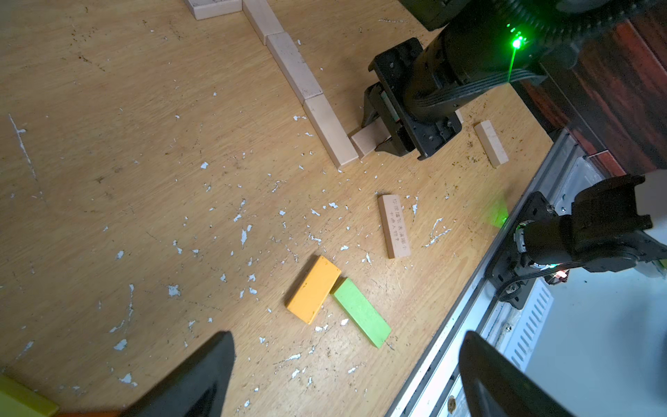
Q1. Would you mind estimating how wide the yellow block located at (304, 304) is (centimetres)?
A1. about 2.8 centimetres

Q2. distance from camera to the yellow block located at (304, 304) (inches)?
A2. about 9.2 inches

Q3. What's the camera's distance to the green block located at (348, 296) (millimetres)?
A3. about 253 millimetres

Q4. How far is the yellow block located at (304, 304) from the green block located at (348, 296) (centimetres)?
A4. about 4.8 centimetres

